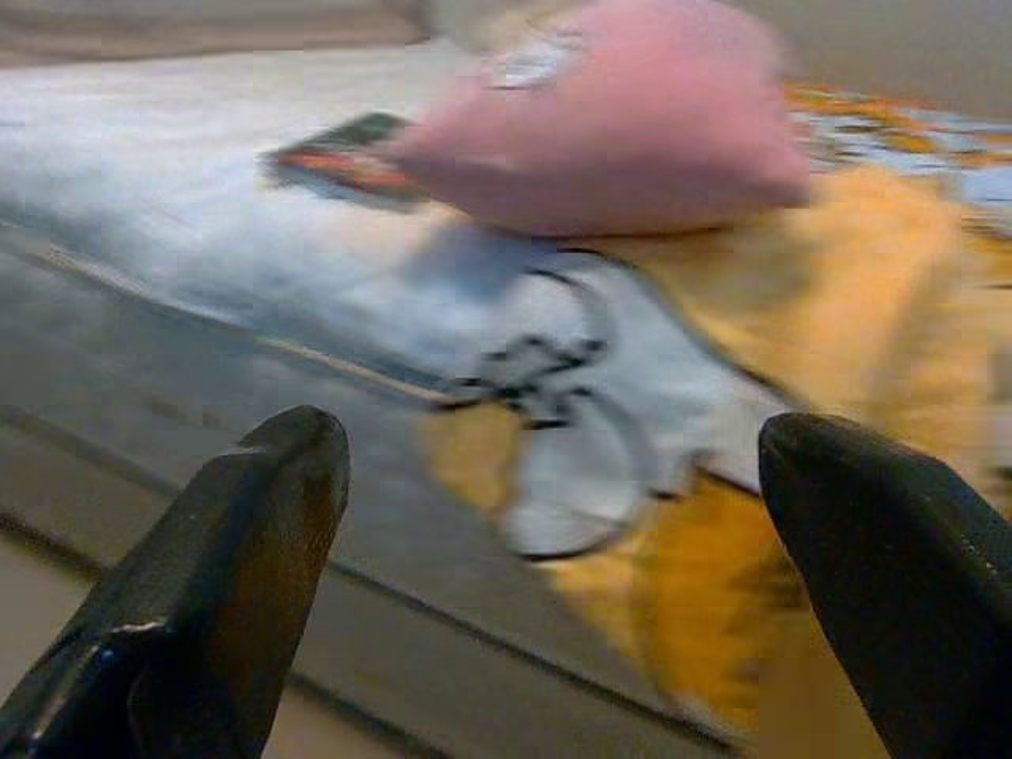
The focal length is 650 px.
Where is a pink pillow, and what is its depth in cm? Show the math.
Location: (634, 119)
Endpoints: (420, 124), (785, 110)
Apparent span = √((785 - 420)² + (124 - 110)²) = 365 px
Actual span ≈ 23.2 cm
Depth = focal length · actual span / apparent span = 650 · 23.2 / 365 = 41.3 cm
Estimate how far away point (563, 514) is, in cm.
42.7
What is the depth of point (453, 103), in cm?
43.8
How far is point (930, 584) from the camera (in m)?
0.067
